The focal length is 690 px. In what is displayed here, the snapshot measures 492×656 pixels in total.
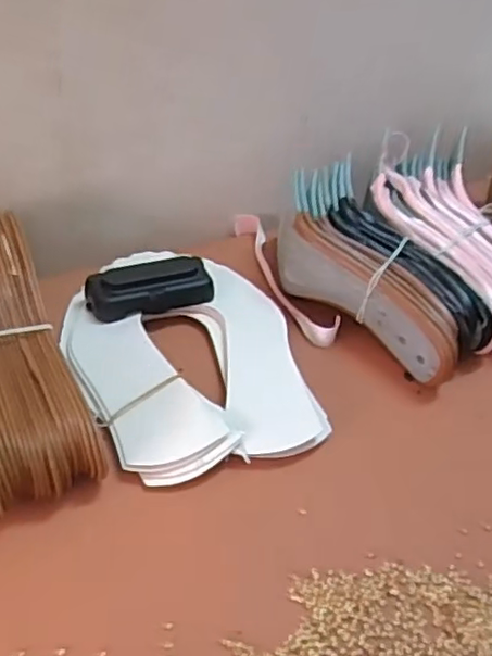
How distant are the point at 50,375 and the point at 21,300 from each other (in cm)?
7.0

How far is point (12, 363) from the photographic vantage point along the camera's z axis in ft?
1.520

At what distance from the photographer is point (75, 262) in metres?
0.648

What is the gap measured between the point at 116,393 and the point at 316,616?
0.710 ft

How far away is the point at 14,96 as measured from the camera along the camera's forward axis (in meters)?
0.535

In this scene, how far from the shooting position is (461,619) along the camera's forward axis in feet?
1.356

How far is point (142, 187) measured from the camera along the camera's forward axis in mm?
650

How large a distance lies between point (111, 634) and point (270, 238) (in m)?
0.435

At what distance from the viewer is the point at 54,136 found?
1.878ft

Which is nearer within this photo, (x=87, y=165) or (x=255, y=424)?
(x=255, y=424)

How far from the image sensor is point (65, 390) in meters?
0.454

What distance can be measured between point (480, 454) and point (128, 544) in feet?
0.906

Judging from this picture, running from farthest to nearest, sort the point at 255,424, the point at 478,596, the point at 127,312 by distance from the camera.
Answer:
the point at 127,312 → the point at 255,424 → the point at 478,596

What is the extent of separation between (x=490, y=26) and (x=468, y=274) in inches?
11.39

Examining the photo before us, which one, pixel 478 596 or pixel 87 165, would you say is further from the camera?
pixel 87 165

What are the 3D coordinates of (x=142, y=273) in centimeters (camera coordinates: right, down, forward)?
(-8.7, -4.5, 58.3)

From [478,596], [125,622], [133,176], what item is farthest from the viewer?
[133,176]

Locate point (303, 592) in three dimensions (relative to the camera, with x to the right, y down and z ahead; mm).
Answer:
(36, 164, 415)

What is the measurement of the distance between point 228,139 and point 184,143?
4.4cm

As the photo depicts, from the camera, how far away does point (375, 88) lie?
72.1 centimetres

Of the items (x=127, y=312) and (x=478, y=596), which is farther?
(x=127, y=312)

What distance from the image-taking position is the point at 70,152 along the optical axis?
0.591 metres

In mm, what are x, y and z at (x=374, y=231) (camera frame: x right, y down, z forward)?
(108, -80, 606)
